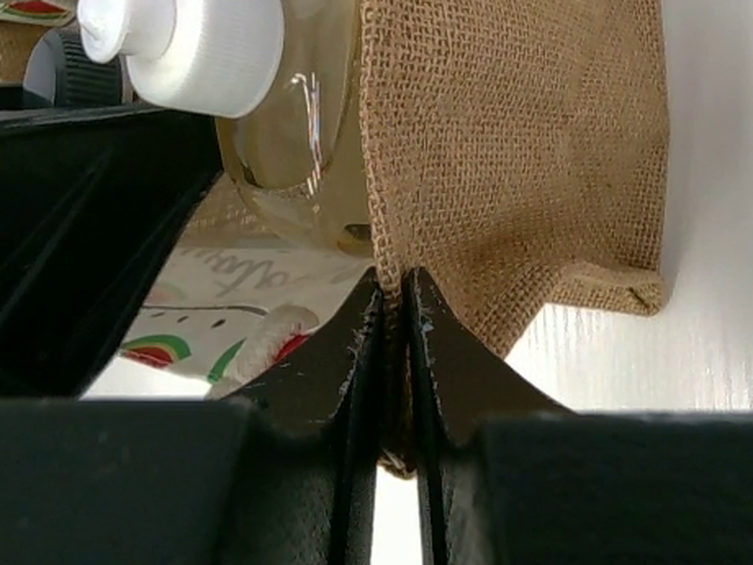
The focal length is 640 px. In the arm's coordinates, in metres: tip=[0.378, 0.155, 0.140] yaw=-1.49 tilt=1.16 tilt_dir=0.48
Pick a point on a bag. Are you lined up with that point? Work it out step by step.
Bag: at (516, 94)
Where the gripper would land if it went straight down: (620, 278)
Error right in the picture ~ 0.021 m, after correcting for the viewing angle (in raw pixels, the point is left of the landing spot)
Error up in the picture ~ 0.044 m
Picture right, in the arm's axes = (cos(yaw), sin(yaw)) = (cos(-1.49), sin(-1.49)) = (0.081, -0.997)
Picture up, in the arm's axes = (-sin(yaw), cos(yaw)) = (0.997, 0.081)
Move = error right * picture right + error up * picture up = 0.021 * (0.081, -0.997) + 0.044 * (0.997, 0.081) = (0.046, -0.017) m
Target = tip + move = (0.378, 0.155) + (0.046, -0.017) = (0.424, 0.138) m
Distance to move = sqrt(0.046**2 + (-0.017)**2) = 0.049 m
Lined up (within 0.02 m)? 0.049 >= 0.02, so no
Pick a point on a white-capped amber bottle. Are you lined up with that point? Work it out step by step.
White-capped amber bottle: at (251, 45)
Where the gripper would land if it went straight down: (620, 278)
Error right in the picture ~ 0.004 m
Error up in the picture ~ 0.043 m
Picture right, in the arm's axes = (cos(yaw), sin(yaw)) = (cos(-1.49), sin(-1.49)) = (0.081, -0.997)
Picture up, in the arm's axes = (-sin(yaw), cos(yaw)) = (0.997, 0.081)
Move = error right * picture right + error up * picture up = 0.004 * (0.081, -0.997) + 0.043 * (0.997, 0.081) = (0.043, -0.001) m
Target = tip + move = (0.378, 0.155) + (0.043, -0.001) = (0.421, 0.154) m
Distance to move = sqrt(0.043**2 + (-0.001)**2) = 0.043 m
Lined up (within 0.02 m)? 0.043 >= 0.02, so no
